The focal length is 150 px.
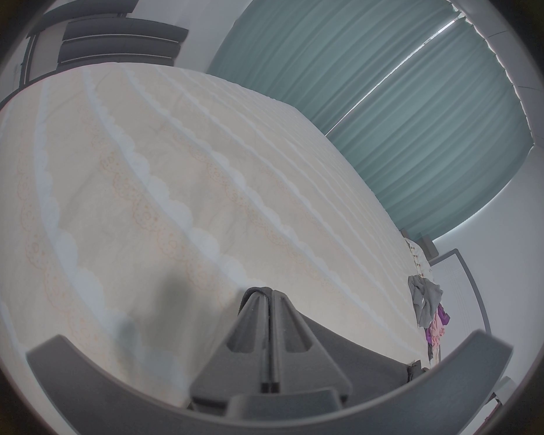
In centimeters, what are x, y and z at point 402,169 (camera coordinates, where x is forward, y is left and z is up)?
(110.6, -121.1, 44.9)

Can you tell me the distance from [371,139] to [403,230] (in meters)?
1.044

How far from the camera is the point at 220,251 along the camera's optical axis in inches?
4.37

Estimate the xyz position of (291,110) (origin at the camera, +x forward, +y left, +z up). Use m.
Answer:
(0.754, -0.111, 0.615)

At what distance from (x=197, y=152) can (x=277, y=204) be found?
11.0 cm

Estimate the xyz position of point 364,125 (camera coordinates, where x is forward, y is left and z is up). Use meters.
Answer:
(1.070, -0.811, 0.806)

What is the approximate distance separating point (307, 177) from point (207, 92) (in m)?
0.282

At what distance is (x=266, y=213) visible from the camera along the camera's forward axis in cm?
16.4

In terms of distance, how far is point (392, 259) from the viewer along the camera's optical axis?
43.3 centimetres

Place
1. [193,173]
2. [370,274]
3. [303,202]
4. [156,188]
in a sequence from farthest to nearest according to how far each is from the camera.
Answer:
[370,274] > [303,202] > [193,173] > [156,188]

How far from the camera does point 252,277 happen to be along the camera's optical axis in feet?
0.380

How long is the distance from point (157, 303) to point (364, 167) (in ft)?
5.236

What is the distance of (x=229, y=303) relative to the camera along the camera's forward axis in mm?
94

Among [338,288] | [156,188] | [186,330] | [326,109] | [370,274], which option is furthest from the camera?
[326,109]

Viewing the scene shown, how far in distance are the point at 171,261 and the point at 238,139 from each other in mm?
193

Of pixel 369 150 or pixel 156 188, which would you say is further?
pixel 369 150

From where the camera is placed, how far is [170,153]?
0.123m

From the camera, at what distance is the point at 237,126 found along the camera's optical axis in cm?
23.2

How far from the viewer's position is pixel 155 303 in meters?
0.066

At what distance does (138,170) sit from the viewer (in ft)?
0.312

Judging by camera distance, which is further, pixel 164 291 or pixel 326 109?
pixel 326 109

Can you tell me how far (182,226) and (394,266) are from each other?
586 millimetres

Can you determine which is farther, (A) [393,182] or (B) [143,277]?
(A) [393,182]
